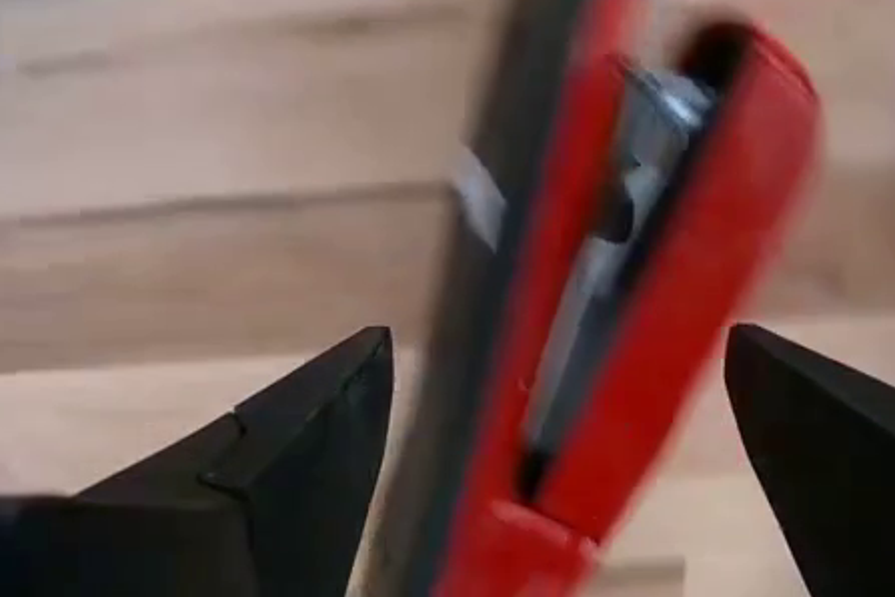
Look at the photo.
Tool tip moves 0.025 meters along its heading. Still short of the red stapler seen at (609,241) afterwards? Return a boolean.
false
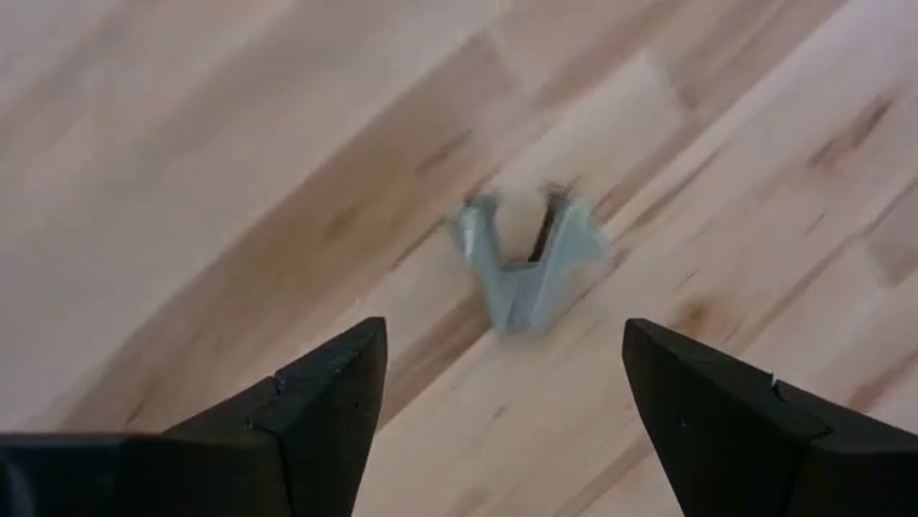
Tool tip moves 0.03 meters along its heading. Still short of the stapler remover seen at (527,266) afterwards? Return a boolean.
true
